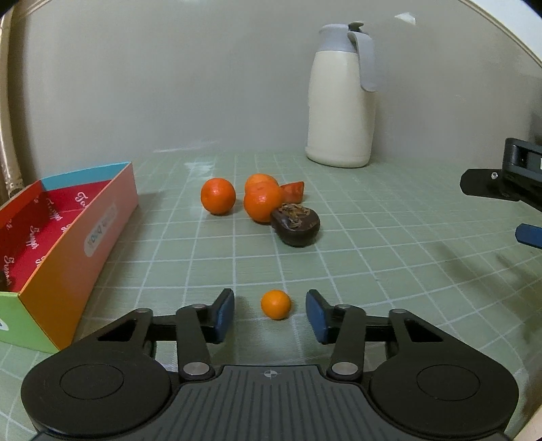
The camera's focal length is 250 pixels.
width of the small orange fruit at (x=217, y=195)? Give it in millimetres. Digits only.
38

Give me the depth of the cream thermos jug. Give it in millimetres. Digits only.
345

Teleop here, how wide is the dark wrinkled fruit at (x=296, y=224) so I can set the jaws? Give it in millimetres. Digits only.
44

camera to the round orange fruit at (x=264, y=196) distance pls
Give it in millimetres. Digits only.
243

